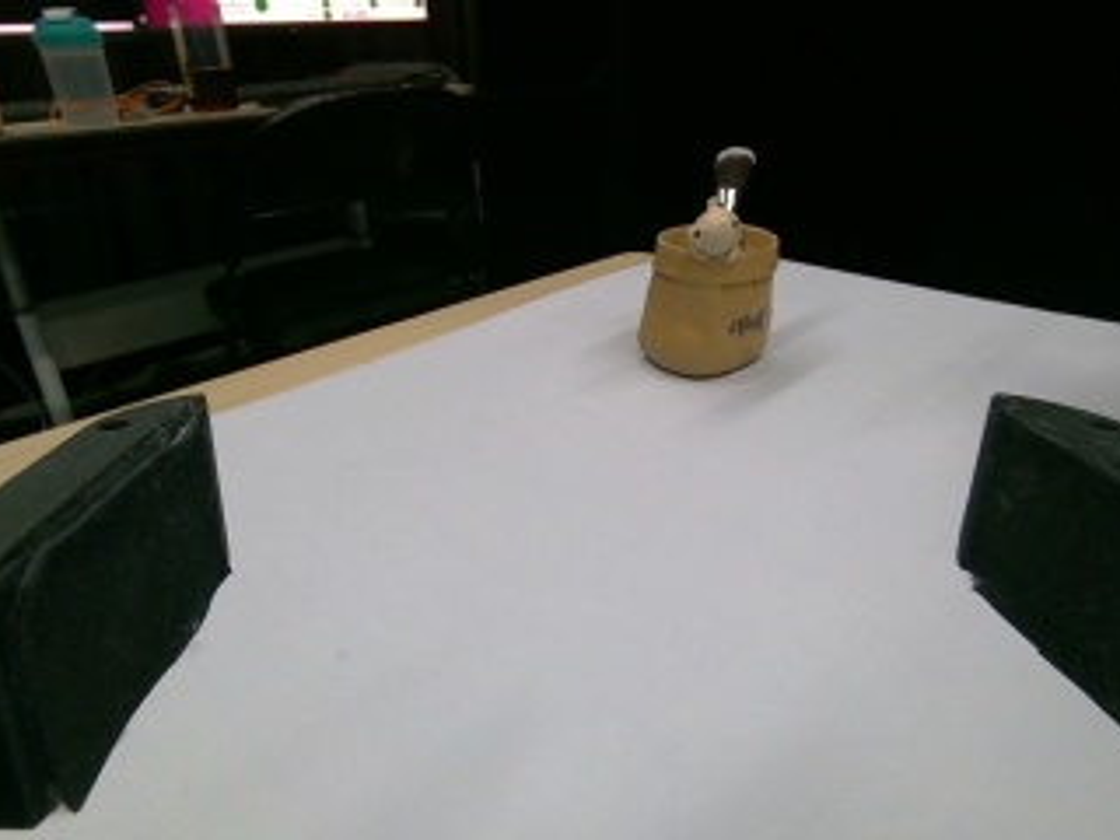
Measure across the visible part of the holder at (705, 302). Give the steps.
True size ≈ 7.5 cm
Edge pixels: (649, 293), (771, 306)
Size in the image = sqrt((771 - 649)^2 + (306 - 293)^2) = 123 px
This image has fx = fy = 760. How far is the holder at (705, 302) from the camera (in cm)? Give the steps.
Depth = focal length * true size / size in the image = 760 * 7.5 / 123 = 46.3 cm
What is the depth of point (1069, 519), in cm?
8.3
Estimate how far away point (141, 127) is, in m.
1.023
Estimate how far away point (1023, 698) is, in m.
0.247
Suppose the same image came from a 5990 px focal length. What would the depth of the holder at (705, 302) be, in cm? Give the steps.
Depth = focal length * true size / size in the image = 5990 * 7.5 / 123 = 365.2 cm
